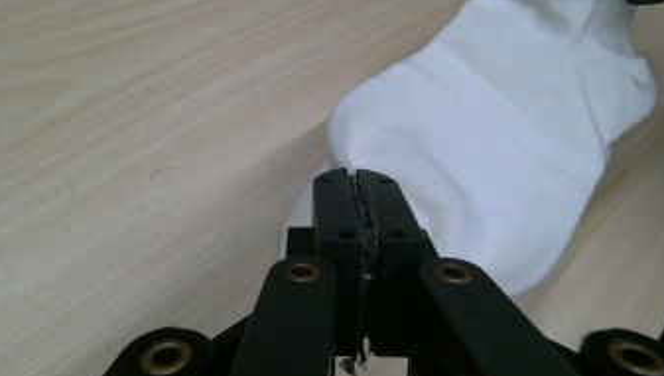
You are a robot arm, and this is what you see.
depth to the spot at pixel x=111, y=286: 14.2 cm.
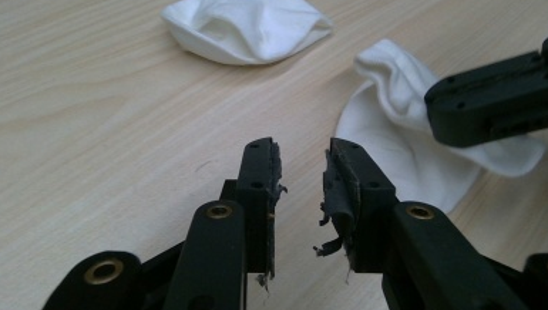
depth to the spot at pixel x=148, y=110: 16.4 cm.
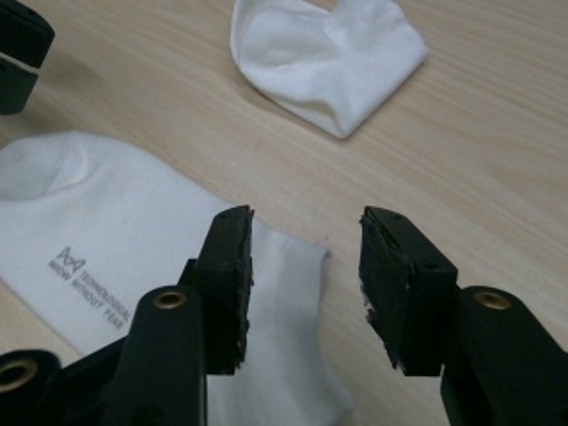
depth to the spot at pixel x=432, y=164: 18.6 cm.
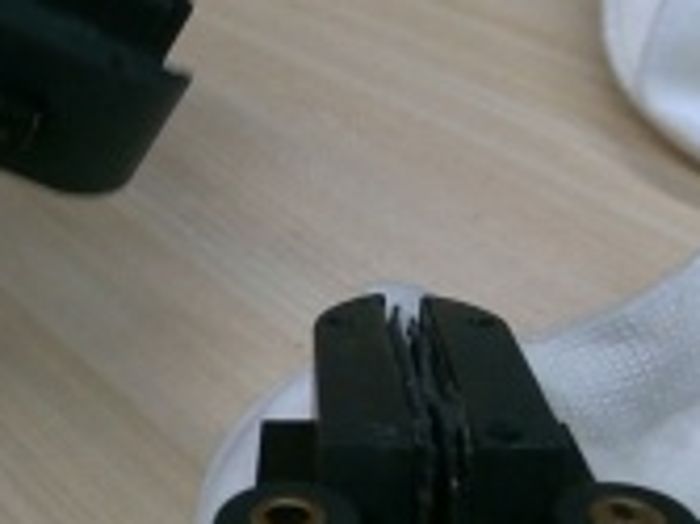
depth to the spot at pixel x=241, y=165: 18.9 cm.
